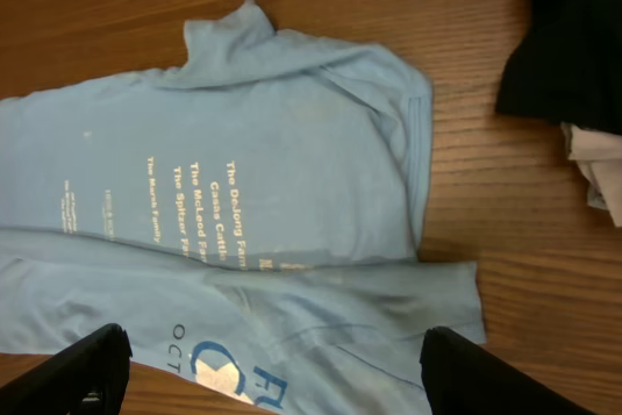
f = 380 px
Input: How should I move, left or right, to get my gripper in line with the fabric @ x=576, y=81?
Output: Right
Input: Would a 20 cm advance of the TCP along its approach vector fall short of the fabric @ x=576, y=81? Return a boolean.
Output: False
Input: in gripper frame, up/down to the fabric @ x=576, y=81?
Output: Up: 4.9 cm
